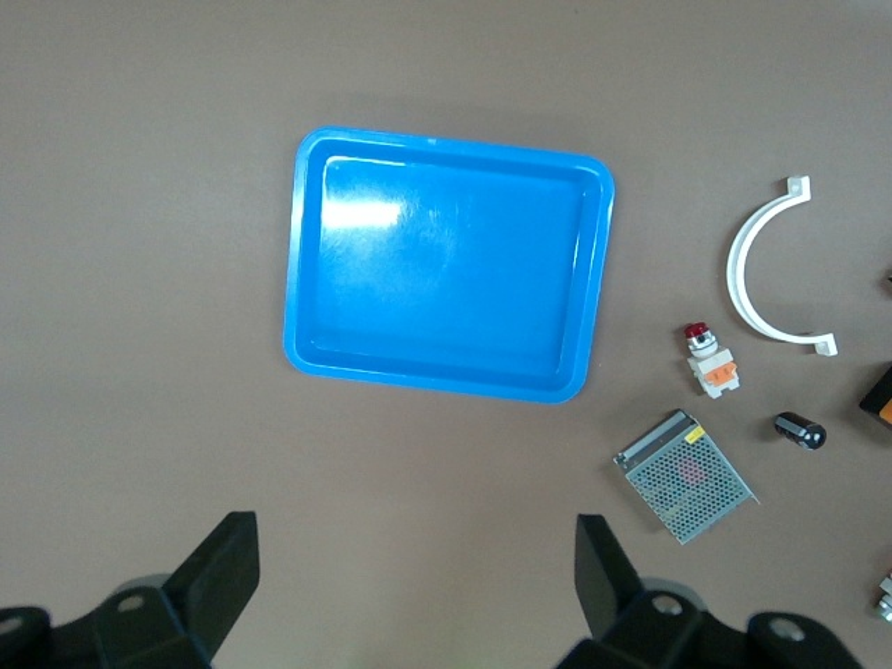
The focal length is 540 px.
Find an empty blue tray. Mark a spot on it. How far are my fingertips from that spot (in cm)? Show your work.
Where the fingertips would meet: at (416, 544), depth ≈ 16.4 cm
Empty blue tray: at (449, 264), depth ≈ 60.2 cm
Forward = object depth - fingertip depth = 60.2 - 16.4 = 43.8 cm
Right of the fingertips ≈ 0.9 cm
Down from the fingertips ≈ -14.7 cm
Total distance = √(forward² + right² + down²) = √(43.8² + 0.9² + (-14.7)²) = 46.2 cm
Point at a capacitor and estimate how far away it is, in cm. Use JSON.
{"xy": [800, 431], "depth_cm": 58.1}
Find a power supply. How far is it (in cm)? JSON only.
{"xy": [685, 477], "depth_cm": 59.6}
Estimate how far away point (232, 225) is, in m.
0.601
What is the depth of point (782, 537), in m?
0.648
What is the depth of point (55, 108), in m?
0.585
